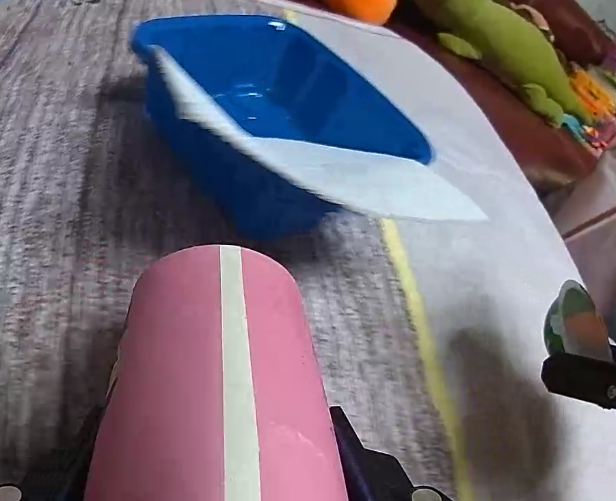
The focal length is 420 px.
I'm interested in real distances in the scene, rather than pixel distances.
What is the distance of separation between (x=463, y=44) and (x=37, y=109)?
0.900 metres

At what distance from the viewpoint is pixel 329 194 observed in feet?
0.391

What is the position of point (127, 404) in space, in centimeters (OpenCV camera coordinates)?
(-3.3, 2.8, 6.9)

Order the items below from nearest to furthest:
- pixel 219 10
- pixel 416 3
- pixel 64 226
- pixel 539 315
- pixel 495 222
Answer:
pixel 64 226 → pixel 539 315 → pixel 495 222 → pixel 219 10 → pixel 416 3

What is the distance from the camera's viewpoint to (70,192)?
0.559 feet

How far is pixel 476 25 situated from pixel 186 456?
992 millimetres

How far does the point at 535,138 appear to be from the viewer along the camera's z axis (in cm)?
78.1

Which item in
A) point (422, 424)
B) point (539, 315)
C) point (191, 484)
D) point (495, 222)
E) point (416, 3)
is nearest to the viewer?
point (191, 484)

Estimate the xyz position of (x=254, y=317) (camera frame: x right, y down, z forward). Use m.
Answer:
(-0.011, 0.014, 0.087)

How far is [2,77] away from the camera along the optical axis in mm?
199

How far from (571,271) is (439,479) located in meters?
0.287

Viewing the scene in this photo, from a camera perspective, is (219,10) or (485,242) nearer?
(485,242)

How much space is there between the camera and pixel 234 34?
232mm

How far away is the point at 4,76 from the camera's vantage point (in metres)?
0.200

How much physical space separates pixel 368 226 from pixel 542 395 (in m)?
0.158

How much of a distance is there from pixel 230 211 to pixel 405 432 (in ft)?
0.425

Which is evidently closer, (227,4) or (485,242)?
(485,242)

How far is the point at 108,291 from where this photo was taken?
5.96 inches

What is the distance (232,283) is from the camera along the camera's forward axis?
93mm

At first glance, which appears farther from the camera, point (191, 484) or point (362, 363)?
point (362, 363)

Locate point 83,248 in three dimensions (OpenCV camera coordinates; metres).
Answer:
(-0.092, -0.003, 0.158)

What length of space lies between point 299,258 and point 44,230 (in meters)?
0.119

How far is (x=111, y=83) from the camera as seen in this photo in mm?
230
